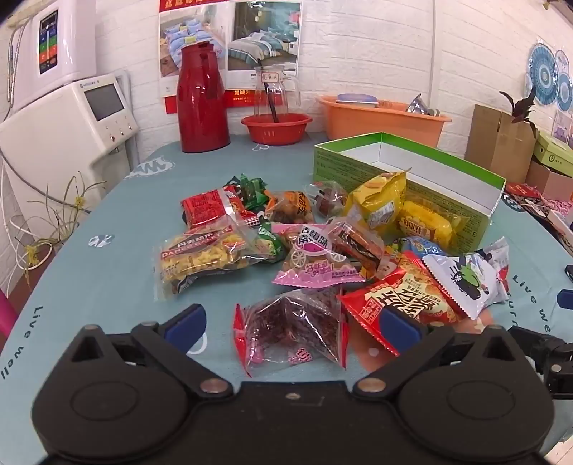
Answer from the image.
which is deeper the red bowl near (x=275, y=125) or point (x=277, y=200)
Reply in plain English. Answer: Comparing how far the red bowl near (x=275, y=125) and point (x=277, y=200) are from the camera, the farther is the red bowl near (x=275, y=125).
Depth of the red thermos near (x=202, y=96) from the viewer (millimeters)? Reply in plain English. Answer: The red thermos near (x=202, y=96) appears at a camera distance of 551 mm.
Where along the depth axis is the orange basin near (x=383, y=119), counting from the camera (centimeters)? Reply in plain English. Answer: The orange basin near (x=383, y=119) is at a depth of 50.6 cm.
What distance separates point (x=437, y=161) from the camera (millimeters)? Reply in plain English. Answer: From the viewpoint of this photo, point (x=437, y=161) is 436 mm away.
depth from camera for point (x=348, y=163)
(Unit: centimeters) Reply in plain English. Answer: Point (x=348, y=163) appears at a camera distance of 35.8 cm.
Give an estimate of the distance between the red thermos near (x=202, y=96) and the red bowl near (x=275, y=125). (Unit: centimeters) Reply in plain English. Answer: The Euclidean distance from the red thermos near (x=202, y=96) to the red bowl near (x=275, y=125) measures 20.3 cm.
